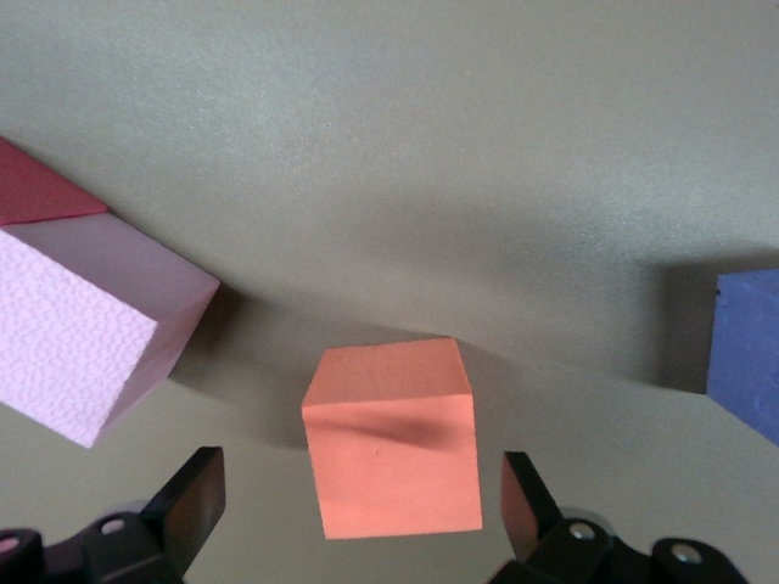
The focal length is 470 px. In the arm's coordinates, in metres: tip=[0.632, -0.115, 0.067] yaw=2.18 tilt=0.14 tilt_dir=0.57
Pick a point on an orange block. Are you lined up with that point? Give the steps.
Orange block: at (390, 456)
Where the gripper would land: (366, 455)
Gap right in the picture: about 0.009 m
Gap up in the picture: about -0.001 m
Picture right, in the arm's axes = (cos(yaw), sin(yaw)) = (cos(2.18), sin(2.18)) = (-0.572, 0.820)
Picture up, in the arm's axes = (-sin(yaw), cos(yaw)) = (-0.820, -0.572)
Move = gap right * picture right + gap up * picture up = 0.009 * (-0.572, 0.820) + (-0.001) * (-0.820, -0.572) = (-0.004, 0.008) m
Target = tip + move = (0.632, -0.115) + (-0.004, 0.008) = (0.628, -0.107) m
Length of the move = sqrt((-0.004)^2 + 0.008^2) = 0.009 m
Lined up (within 0.02 m)? 0.009 < 0.02, so yes
